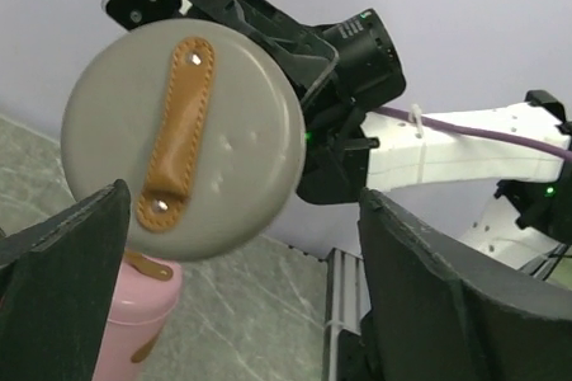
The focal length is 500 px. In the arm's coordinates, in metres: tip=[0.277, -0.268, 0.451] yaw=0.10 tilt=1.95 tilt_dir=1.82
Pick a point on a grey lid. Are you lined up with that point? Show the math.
Grey lid: at (254, 136)
Where the gripper would land, going straight down: below the image
Gap right in the image ≈ 0.004 m
Gap up in the image ≈ 0.054 m
Image right, in the arm's axes = (cos(yaw), sin(yaw)) = (cos(0.10), sin(0.10)) = (0.995, 0.100)
Image up, in the arm's axes = (-sin(yaw), cos(yaw)) = (-0.100, 0.995)
Move = gap right × image right + gap up × image up = 0.004 × (0.995, 0.100) + 0.054 × (-0.100, 0.995) = (-0.001, 0.054) m
New position = tip + move = (0.277, -0.268) + (-0.001, 0.054) = (0.276, -0.214) m
Distance to move = √((-0.001)² + 0.054²) = 0.054 m
Lined up (within 0.02 m)? 0.054 ≥ 0.02, so no
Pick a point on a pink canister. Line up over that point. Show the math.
Pink canister: at (150, 282)
Where the gripper would land, going straight down: below the image
Gap right in the image ≈ -0.004 m
Gap up in the image ≈ 0.225 m
Image right, in the arm's axes = (cos(yaw), sin(yaw)) = (cos(0.10), sin(0.10)) = (0.995, 0.100)
Image up, in the arm's axes = (-sin(yaw), cos(yaw)) = (-0.100, 0.995)
Move = gap right × image right + gap up × image up = -0.004 × (0.995, 0.100) + 0.225 × (-0.100, 0.995) = (-0.026, 0.223) m
New position = tip + move = (0.277, -0.268) + (-0.026, 0.223) = (0.251, -0.045) m
Distance to move = √((-0.026)² + 0.223²) = 0.225 m
Already lined up (within 0.02 m)? 0.225 ≥ 0.02, so no
